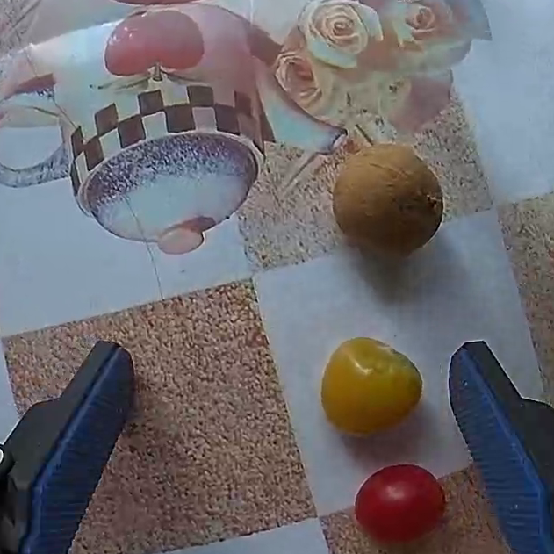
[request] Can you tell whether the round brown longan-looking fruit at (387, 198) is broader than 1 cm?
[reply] Yes
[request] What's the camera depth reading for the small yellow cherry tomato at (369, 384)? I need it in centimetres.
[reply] 10.8 cm, roughly.
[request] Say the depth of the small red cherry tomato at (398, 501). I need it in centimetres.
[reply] It's 10.5 cm away.
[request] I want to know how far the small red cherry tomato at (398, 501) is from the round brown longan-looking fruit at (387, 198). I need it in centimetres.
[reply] roughly 6.7 cm
